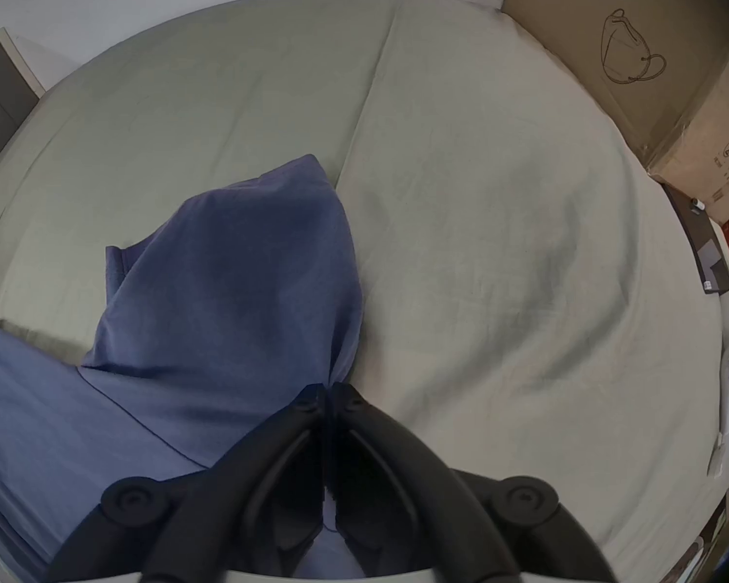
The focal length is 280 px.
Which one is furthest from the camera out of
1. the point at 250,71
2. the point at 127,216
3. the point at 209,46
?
the point at 209,46

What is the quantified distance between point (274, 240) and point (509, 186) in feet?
0.53

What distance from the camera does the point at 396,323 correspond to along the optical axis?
135mm

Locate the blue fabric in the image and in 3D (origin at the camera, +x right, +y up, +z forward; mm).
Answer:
(223, 293), at (-69, -2, 124)

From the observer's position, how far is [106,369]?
111 millimetres

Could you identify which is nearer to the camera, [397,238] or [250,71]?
[397,238]

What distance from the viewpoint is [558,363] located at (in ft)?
0.44

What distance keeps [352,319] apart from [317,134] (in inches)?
5.32

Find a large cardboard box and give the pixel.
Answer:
(629, 51)

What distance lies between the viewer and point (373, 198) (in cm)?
15.8

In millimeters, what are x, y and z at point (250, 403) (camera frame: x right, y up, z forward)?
(-52, -54, 116)

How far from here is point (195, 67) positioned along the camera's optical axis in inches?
8.50

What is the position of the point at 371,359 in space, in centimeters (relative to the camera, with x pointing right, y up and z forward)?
(0.4, -3.2, 12.9)

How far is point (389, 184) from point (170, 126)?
0.20 metres

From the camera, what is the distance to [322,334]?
12.1cm

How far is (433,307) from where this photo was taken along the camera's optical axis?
0.14 metres

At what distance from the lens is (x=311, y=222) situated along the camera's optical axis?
0.14m

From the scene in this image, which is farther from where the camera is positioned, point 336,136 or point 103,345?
point 336,136

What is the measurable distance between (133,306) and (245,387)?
3.01 inches
